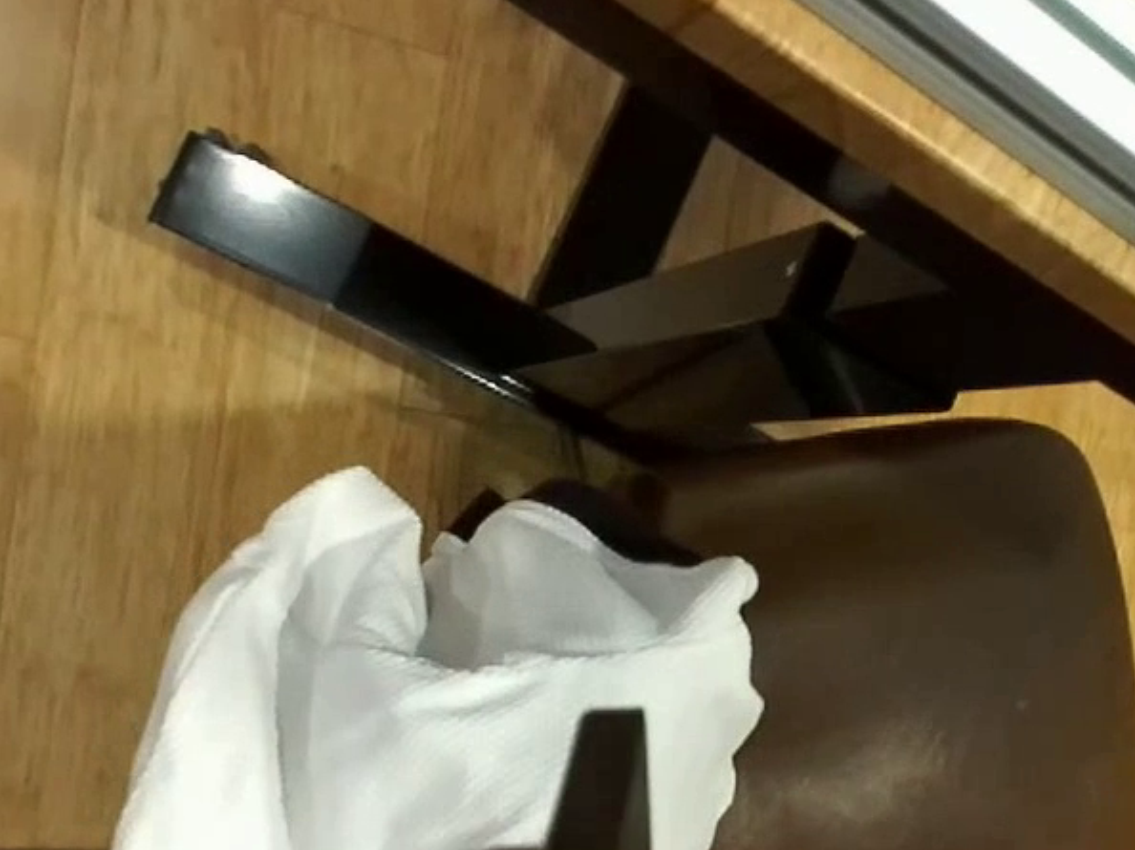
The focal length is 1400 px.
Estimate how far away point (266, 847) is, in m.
0.394
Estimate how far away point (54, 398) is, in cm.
108.3
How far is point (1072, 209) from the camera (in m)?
0.411
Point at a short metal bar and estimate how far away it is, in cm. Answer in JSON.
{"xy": [650, 146], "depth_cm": 115.5}
